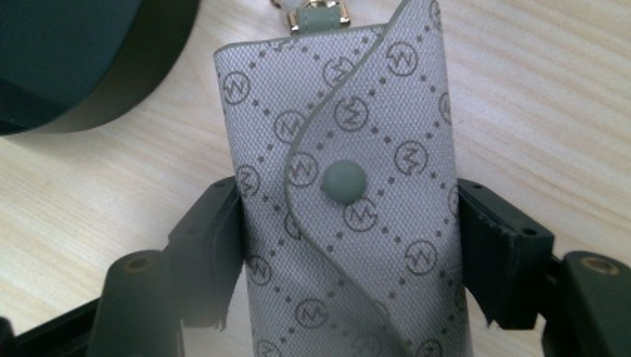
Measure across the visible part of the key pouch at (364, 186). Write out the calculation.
Real size ≈ 5.2 cm
Opposite edges: (244, 201), (454, 175)
Size in the image = √((454 − 244)² + (201 − 175)²) = 212 px
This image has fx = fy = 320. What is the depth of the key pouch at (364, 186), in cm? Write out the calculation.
Depth = focal length × real size / size in the image = 320 × 5.2 / 212 = 7.8 cm
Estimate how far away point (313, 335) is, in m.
0.080
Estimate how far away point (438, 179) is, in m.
0.076
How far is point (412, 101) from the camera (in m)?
0.073
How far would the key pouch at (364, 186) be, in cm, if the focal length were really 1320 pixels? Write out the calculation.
Depth = focal length × real size / size in the image = 1320 × 5.2 / 212 = 32.4 cm
